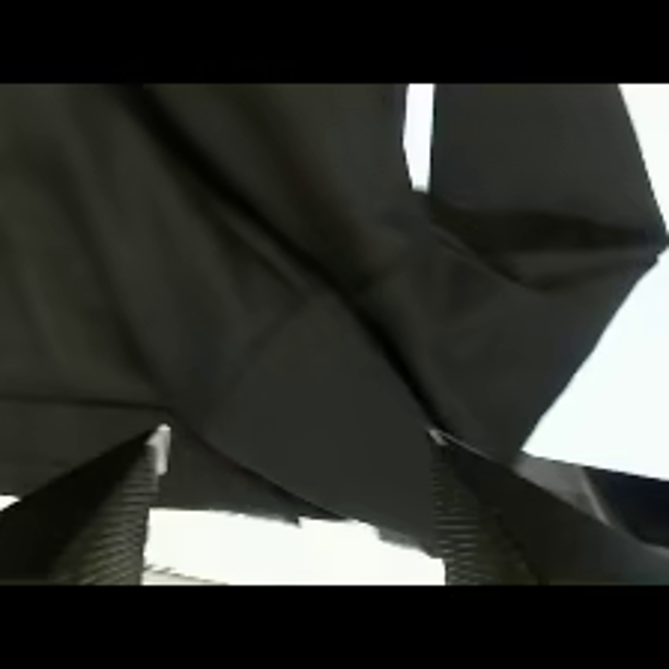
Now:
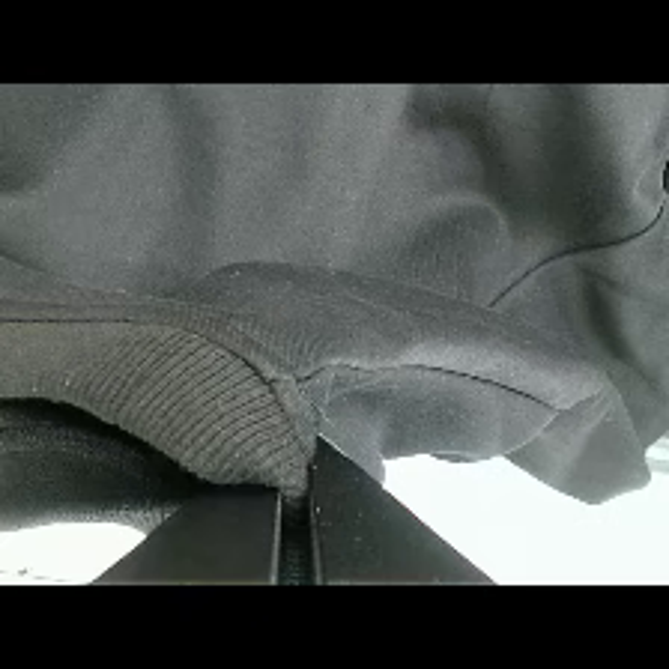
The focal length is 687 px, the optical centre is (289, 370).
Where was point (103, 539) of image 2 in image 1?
out of view
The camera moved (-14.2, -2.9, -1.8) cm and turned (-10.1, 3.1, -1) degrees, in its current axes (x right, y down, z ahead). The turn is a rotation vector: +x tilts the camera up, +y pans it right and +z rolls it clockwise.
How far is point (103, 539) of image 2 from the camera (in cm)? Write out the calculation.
Same point in image 1: out of view, so can't triangulate
Estimated depth ≈ 38.4 cm
